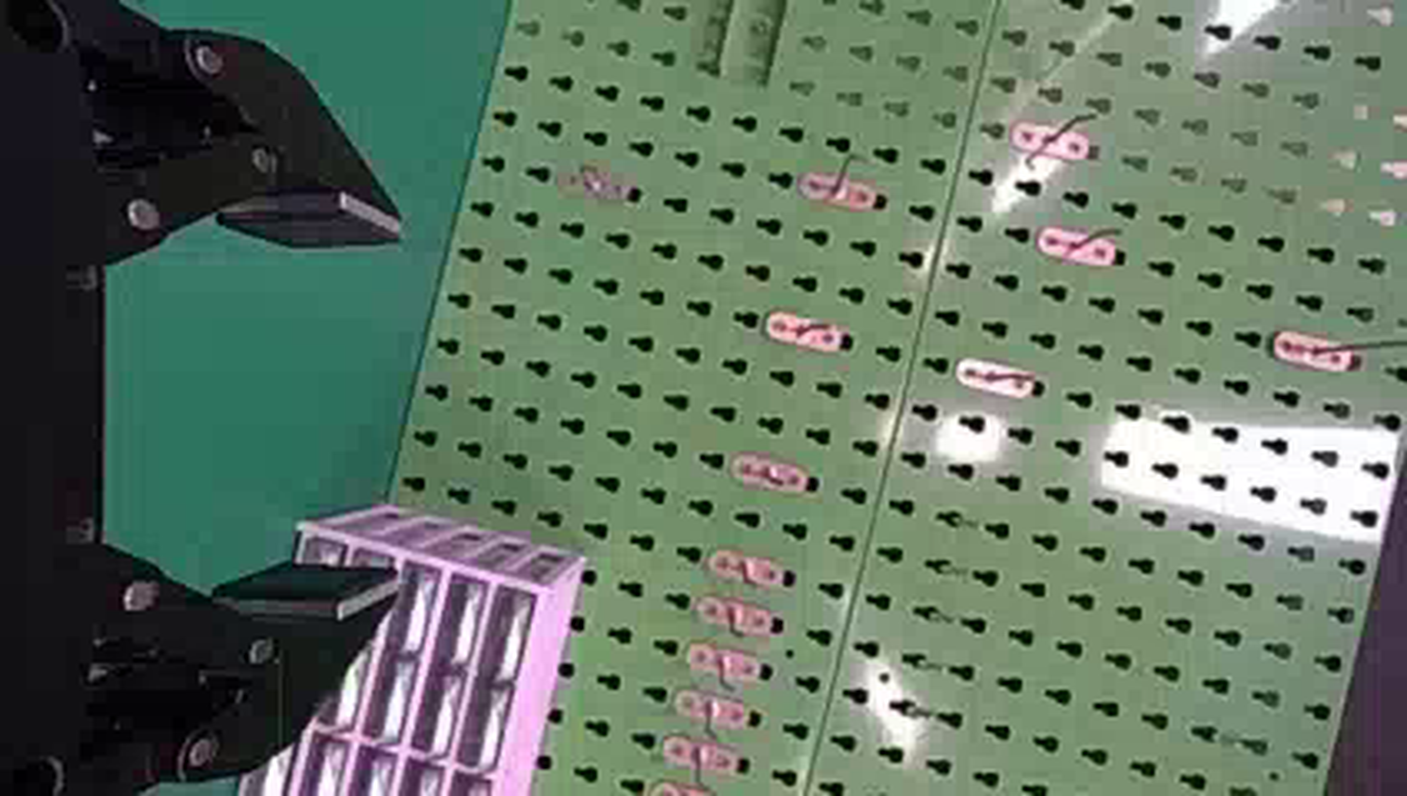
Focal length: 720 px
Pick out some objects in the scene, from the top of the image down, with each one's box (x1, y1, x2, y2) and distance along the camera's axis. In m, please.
green metal pegboard: [395, 0, 1407, 796], 0.730 m
pink pegboard hook: [1012, 116, 1095, 166], 0.727 m
pink pegboard hook: [800, 156, 883, 212], 0.736 m
pink pegboard hook: [1039, 226, 1118, 269], 0.724 m
pink pegboard hook: [767, 312, 853, 355], 0.735 m
pink pegboard hook: [1271, 332, 1361, 375], 0.713 m
pink pegboard hook: [956, 358, 1042, 398], 0.728 m
pink pegboard hook: [733, 454, 816, 494], 0.737 m
pink storage rack: [239, 504, 584, 796], 0.588 m
pink pegboard hook: [707, 551, 793, 587], 0.737 m
pink pegboard hook: [697, 597, 780, 637], 0.733 m
pink pegboard hook: [687, 643, 767, 687], 0.734 m
pink pegboard hook: [674, 690, 750, 730], 0.735 m
pink pegboard hook: [664, 736, 747, 776], 0.735 m

